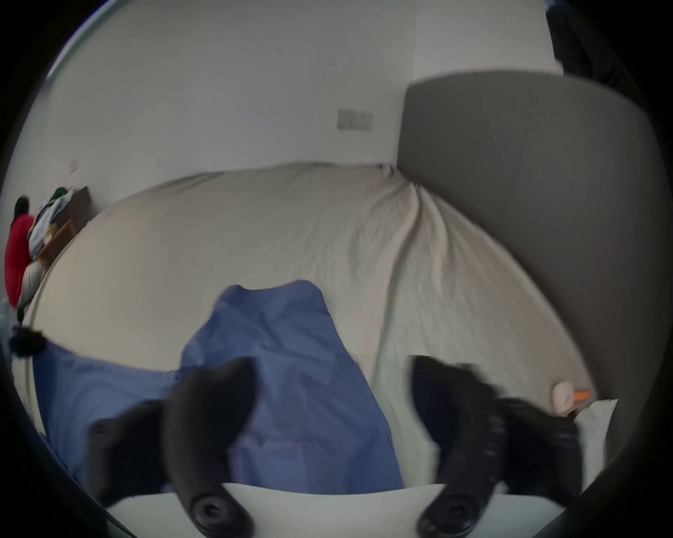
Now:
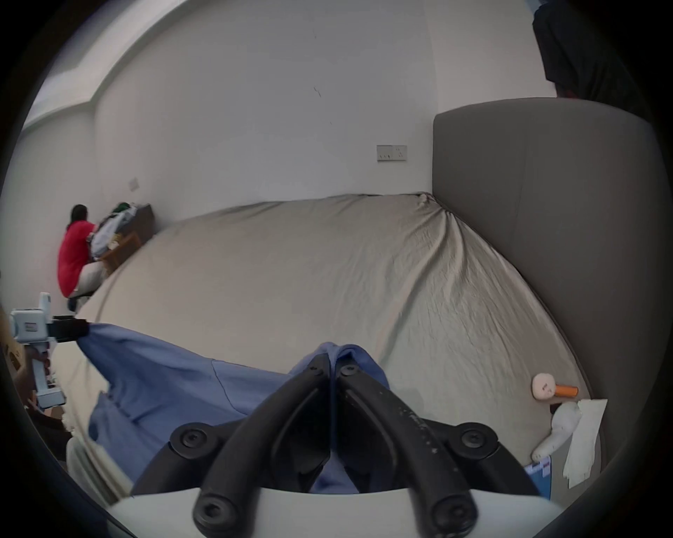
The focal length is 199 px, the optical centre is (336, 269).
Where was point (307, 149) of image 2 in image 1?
[257, 110]
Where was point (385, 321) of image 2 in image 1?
[354, 327]
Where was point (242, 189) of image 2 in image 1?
[181, 160]
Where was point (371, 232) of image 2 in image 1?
[327, 200]
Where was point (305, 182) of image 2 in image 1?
[252, 149]
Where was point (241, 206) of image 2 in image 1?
[178, 180]
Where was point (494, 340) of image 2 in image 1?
[504, 344]
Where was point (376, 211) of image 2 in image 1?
[333, 179]
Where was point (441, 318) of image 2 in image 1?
[436, 317]
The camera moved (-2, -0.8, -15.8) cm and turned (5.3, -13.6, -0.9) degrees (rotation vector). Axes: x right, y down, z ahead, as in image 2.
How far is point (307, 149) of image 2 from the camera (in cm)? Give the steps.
In image 1: (257, 110)
Lens distortion: too large to triangulate
Depth ~ 101.8 cm
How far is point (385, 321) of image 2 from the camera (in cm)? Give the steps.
In image 1: (354, 327)
Lens distortion: small
Corrected for the turn = (354, 327) rotated by (-5.3, 13.6, 0.9) degrees = (404, 352)
Disparity in y = 352 - 321 = 31 px
Pixels from centre = 352 - 269 = 83 px
Depth = (focal length * move down - pixels from centre * move ahead) / disparity = (199 * (-0.8) - 83 * (-15.8)) / 31 = (-159.2 - (-1311.4)) / 31 = 1152.2 / 31 = 37.2 cm
